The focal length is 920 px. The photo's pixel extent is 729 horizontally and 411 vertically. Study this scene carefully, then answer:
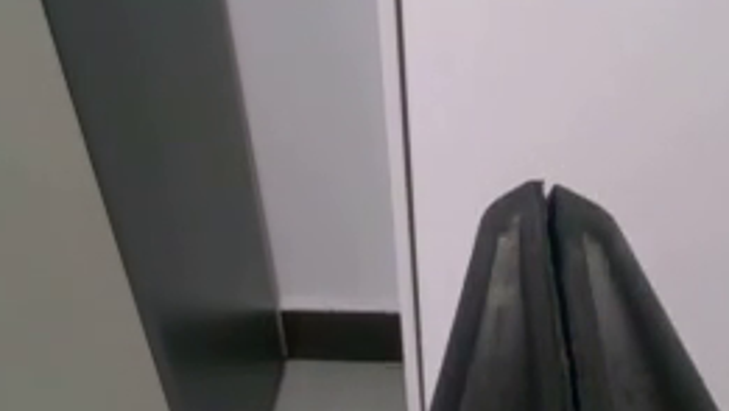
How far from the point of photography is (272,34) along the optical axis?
2.619 ft

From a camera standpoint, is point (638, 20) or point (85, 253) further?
point (85, 253)

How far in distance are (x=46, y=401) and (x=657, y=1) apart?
51.4cm

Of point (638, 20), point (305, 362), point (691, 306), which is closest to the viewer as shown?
point (638, 20)

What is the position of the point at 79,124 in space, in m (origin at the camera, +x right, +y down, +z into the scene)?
(-0.160, -0.045, 0.550)

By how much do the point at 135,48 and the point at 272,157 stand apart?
27.4 cm

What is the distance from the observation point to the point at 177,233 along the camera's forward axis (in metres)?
0.685

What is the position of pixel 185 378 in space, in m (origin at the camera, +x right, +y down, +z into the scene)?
(-0.132, 0.128, 0.699)

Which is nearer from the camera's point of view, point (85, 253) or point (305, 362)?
point (85, 253)

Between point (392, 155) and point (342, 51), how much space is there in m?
0.282

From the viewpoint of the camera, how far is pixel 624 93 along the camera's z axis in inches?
19.49

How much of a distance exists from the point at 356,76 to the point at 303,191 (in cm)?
13.5

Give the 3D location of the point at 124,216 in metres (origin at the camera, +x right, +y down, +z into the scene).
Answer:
(-0.148, 0.008, 0.596)

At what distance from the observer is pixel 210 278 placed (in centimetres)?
75.8

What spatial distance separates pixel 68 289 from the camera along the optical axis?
631 mm

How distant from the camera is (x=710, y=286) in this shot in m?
0.566

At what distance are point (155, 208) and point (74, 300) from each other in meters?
0.080

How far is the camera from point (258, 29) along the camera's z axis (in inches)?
31.33

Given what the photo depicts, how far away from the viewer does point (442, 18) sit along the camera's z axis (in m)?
0.484

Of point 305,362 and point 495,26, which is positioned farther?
point 305,362

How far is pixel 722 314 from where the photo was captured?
57.7 centimetres

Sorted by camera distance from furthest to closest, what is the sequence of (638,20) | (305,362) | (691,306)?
(305,362) → (691,306) → (638,20)

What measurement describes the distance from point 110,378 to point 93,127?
211mm
